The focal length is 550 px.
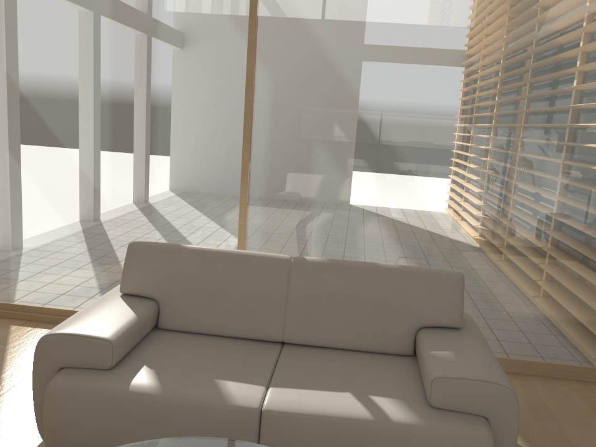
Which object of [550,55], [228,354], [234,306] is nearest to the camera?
[228,354]

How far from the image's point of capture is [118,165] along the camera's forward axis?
373 cm

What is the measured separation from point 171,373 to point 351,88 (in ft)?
6.65

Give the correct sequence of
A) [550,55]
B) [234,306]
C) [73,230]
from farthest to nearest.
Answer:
[73,230] > [550,55] > [234,306]

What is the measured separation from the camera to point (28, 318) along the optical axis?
398 cm

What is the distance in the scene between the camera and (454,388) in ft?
7.30

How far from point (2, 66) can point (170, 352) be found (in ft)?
7.88

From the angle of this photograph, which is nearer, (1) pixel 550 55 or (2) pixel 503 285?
(1) pixel 550 55

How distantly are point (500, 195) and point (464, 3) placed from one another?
3.86ft

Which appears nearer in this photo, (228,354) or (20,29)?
(228,354)

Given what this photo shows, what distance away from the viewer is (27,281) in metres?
3.95

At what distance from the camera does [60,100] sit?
12.1ft

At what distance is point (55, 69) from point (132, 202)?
3.26ft

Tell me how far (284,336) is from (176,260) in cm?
69

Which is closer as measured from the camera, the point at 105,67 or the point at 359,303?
the point at 359,303

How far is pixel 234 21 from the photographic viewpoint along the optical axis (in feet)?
11.4

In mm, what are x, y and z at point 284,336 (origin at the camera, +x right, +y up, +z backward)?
(-69, -570, -2779)

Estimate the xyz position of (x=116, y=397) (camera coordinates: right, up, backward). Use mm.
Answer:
(-740, -708, -2253)

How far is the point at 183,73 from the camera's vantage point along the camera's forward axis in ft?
11.7

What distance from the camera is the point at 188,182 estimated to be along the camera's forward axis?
12.1 ft

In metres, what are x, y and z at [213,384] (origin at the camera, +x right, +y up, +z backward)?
(-0.36, -0.68, -2.34)

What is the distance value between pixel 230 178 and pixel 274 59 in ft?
2.65

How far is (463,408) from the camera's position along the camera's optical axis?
7.34 ft
